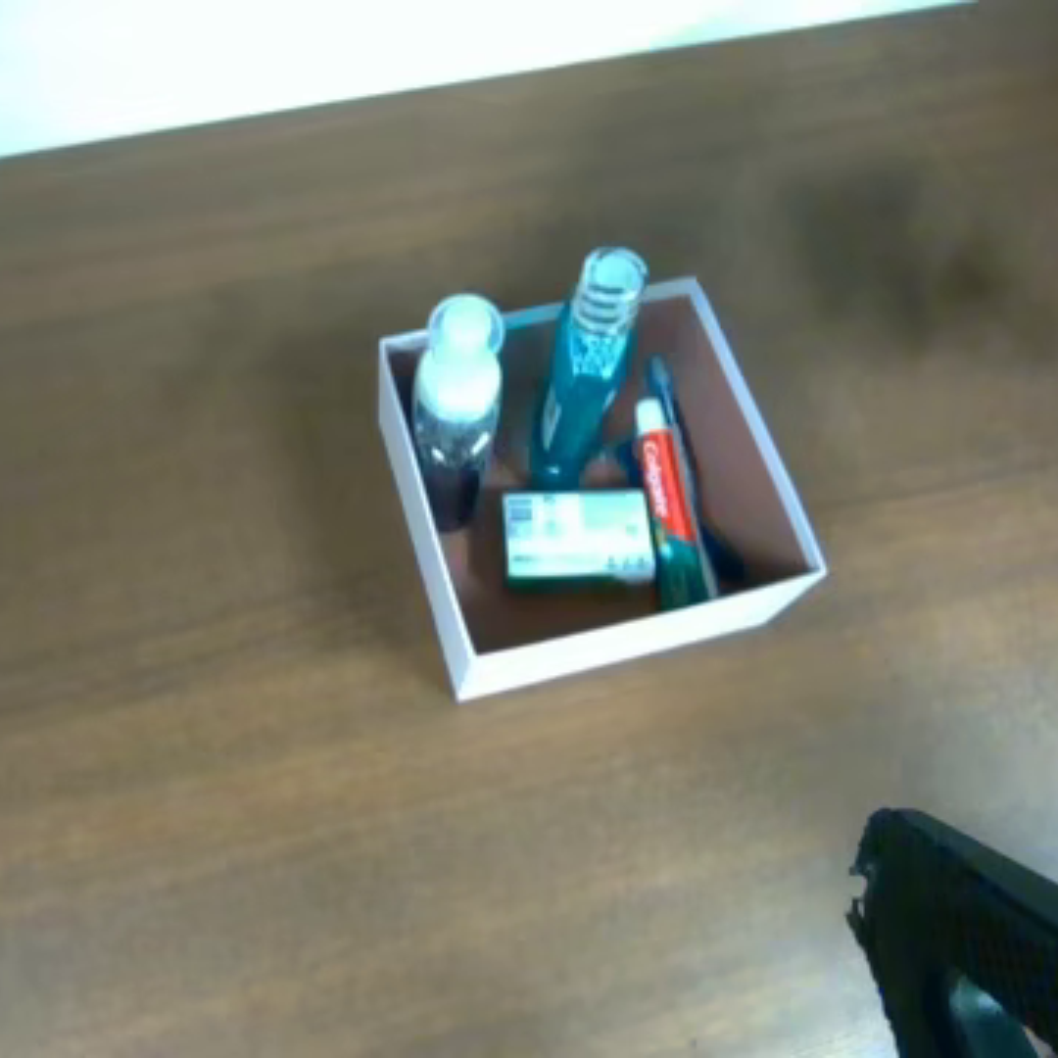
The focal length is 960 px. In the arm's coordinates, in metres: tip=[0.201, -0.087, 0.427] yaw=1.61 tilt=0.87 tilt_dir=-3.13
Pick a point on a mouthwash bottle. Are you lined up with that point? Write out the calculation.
Mouthwash bottle: at (595, 342)
Going straight down, the gripper lands at: (382, 929)
Gap right in the picture ≈ 0.099 m
Gap up in the picture ≈ 0.269 m
Picture right, in the arm's axes = (cos(yaw), sin(yaw)) = (cos(1.61), sin(1.61)) = (-0.039, 0.999)
Picture up, in the arm's axes = (-sin(yaw), cos(yaw)) = (-0.999, -0.039)
Move = gap right · picture right + gap up · picture up = 0.099 · (-0.039, 0.999) + 0.269 · (-0.999, -0.039) = (-0.273, 0.088) m
New position = tip + move = (0.201, -0.087) + (-0.273, 0.088) = (-0.072, 0.001) m
Length of the move = √((-0.273)² + 0.088²) = 0.287 m
Lined up (within 0.02 m)? 0.287 ≥ 0.02, so no
